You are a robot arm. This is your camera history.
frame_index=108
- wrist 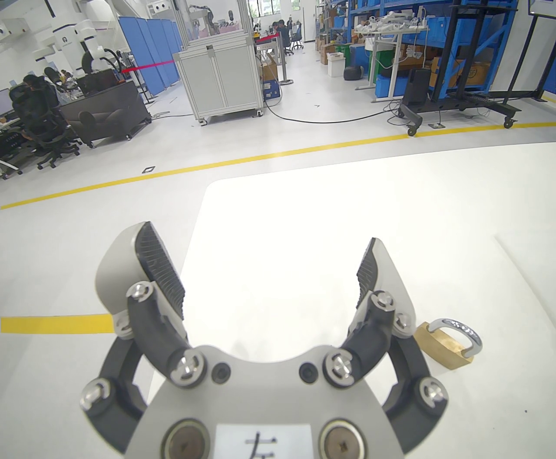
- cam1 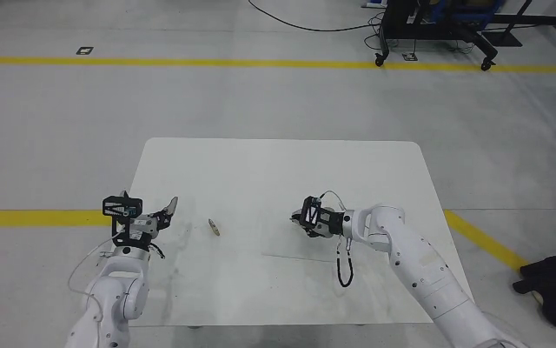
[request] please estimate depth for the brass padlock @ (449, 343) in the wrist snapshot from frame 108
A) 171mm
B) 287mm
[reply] A
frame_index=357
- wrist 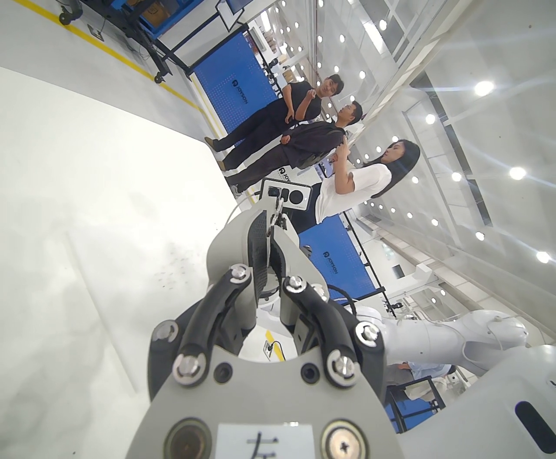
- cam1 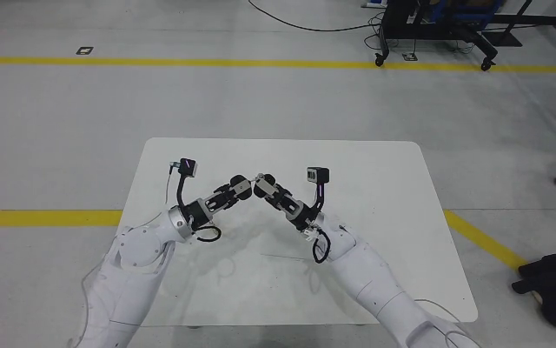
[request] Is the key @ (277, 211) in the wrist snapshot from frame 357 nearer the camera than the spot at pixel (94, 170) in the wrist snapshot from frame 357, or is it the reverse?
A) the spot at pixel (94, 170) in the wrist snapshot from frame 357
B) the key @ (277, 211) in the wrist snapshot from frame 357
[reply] B
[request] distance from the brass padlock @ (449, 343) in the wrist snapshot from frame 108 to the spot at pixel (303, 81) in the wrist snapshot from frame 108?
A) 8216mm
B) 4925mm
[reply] B
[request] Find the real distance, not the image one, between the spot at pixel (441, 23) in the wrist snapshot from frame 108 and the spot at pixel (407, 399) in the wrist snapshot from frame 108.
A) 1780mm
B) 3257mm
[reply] B
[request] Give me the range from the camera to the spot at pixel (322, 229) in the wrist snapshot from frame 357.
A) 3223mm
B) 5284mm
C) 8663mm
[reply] A
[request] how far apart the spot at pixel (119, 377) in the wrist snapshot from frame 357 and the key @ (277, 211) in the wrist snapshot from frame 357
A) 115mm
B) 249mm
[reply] B
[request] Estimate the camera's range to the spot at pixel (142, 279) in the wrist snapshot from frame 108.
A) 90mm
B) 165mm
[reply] A
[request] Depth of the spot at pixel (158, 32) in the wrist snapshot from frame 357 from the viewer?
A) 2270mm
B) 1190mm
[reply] A
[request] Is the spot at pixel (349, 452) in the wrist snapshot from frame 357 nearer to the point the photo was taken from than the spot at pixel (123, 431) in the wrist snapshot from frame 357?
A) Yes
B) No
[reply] A
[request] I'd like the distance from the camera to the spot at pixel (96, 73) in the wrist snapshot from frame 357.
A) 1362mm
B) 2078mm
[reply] A
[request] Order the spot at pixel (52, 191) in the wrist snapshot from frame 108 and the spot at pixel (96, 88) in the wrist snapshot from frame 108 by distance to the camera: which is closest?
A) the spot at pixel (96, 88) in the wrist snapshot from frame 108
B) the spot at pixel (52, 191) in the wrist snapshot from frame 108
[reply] B
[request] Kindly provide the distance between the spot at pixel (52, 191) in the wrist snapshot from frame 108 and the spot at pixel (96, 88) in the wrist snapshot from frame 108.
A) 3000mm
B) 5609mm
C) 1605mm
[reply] C
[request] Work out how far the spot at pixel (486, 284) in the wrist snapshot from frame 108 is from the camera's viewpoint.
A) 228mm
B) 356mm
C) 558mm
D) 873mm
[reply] A
